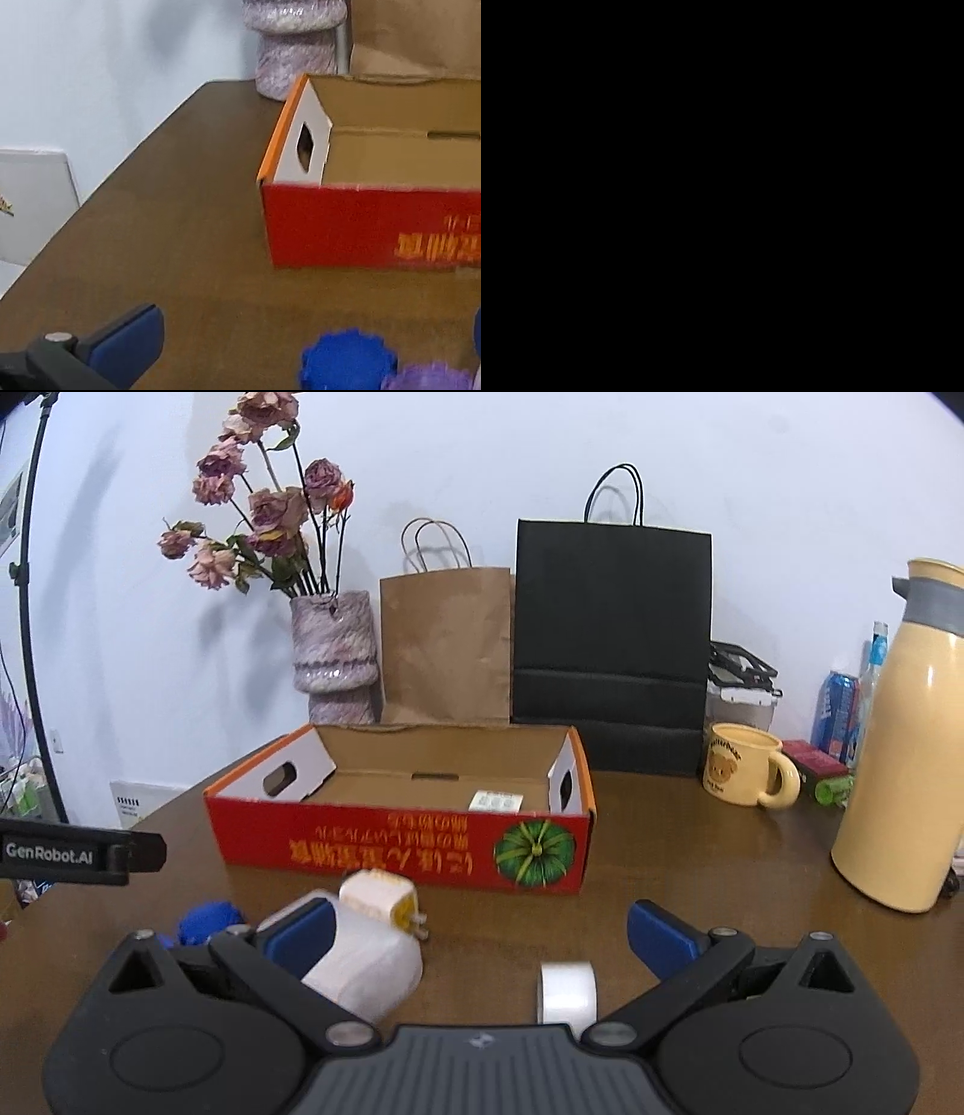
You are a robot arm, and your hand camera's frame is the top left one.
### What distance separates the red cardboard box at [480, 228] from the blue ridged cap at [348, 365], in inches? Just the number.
5

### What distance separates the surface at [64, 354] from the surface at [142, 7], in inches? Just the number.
29

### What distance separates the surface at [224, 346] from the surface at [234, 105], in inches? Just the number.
16

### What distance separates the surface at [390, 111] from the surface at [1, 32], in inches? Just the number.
30

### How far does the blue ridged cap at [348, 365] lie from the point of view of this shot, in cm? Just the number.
24

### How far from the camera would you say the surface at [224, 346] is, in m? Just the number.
0.29

